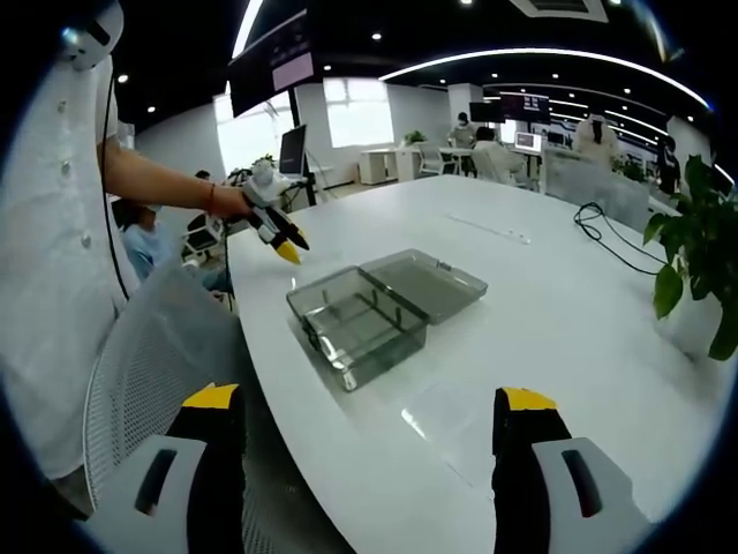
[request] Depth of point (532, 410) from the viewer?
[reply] 7.5 cm
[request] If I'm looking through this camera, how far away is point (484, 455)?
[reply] 15.4 cm
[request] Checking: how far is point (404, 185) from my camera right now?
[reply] 105.6 cm
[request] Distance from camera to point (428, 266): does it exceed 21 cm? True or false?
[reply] True
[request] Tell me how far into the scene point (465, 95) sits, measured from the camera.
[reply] 398.9 cm
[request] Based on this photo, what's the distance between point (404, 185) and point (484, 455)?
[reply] 108.2 cm
